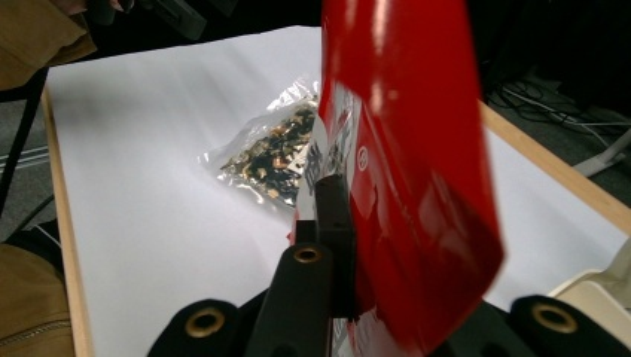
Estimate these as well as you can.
Input: What's the depth to the surface at (112, 192)?
Output: Approximately 0.326 m.
Input: Given 1 m, is the surface at (527, 179) nearer the camera than that? Write 1 for yes and 0 for no.
Output: 1
Input: Can you tell how far the surface at (585, 98) is from the camera?
Output: Estimated at 1.744 m.
Input: distance camera the surface at (207, 112)
Output: It's about 0.418 m away.
Input: distance from camera to the surface at (250, 127)?
Output: The surface at (250, 127) sits about 0.389 m away.
